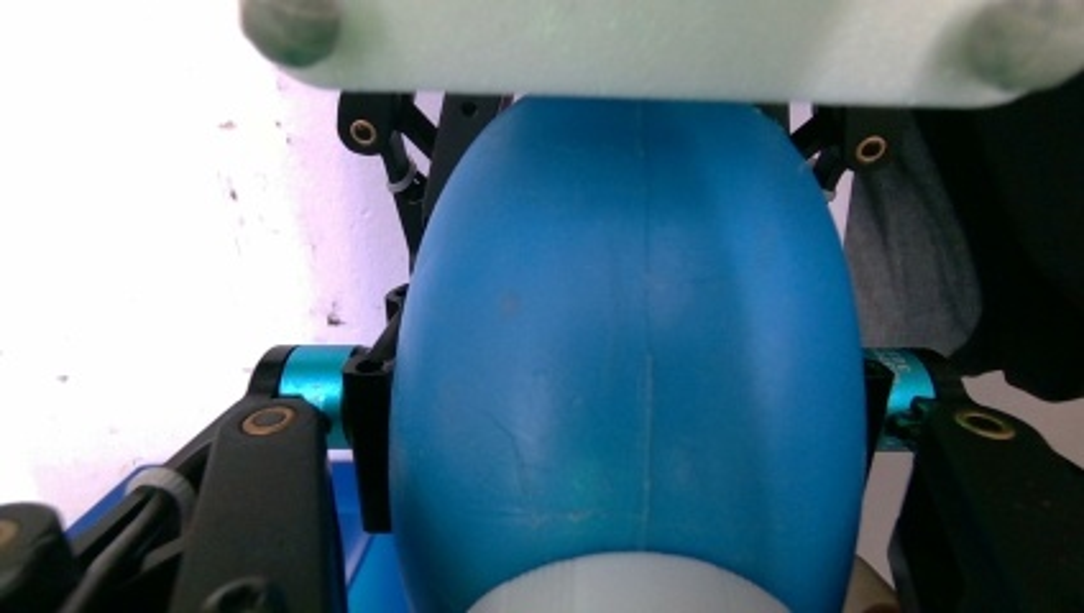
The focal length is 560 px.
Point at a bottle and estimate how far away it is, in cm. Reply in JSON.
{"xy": [627, 346], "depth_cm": 6.3}
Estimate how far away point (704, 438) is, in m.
0.061
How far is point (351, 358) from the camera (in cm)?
8.9
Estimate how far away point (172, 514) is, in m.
0.069
